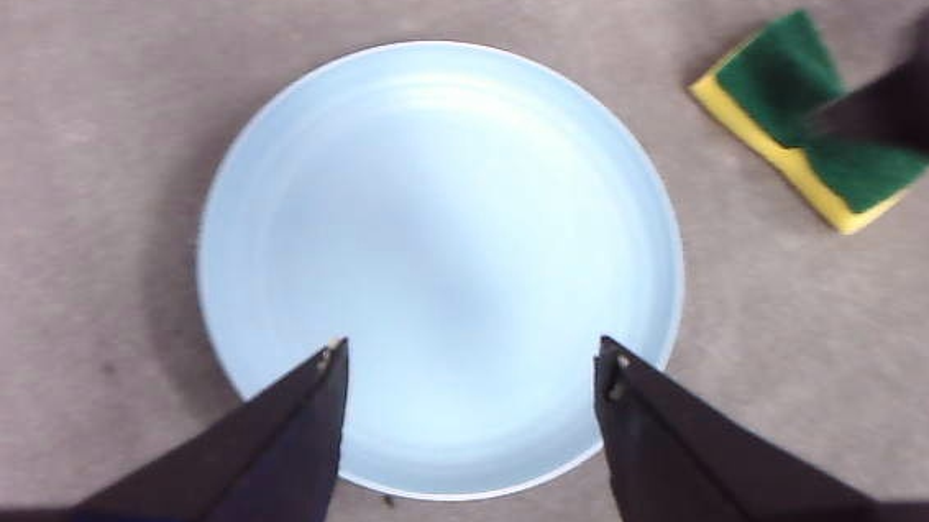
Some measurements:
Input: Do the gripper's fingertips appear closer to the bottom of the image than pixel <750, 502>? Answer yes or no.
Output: No
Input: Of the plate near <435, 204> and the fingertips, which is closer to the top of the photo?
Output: The plate near <435, 204>
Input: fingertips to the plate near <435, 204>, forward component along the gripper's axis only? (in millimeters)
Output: Around 203 millimeters
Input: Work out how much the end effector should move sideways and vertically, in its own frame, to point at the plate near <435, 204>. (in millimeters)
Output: 16 millimeters to the left, 43 millimeters down
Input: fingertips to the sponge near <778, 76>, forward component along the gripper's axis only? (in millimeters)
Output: Around 239 millimeters
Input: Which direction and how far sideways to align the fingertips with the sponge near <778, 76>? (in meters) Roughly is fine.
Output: 0.14 meters to the right
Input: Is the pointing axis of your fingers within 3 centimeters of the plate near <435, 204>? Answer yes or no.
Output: No
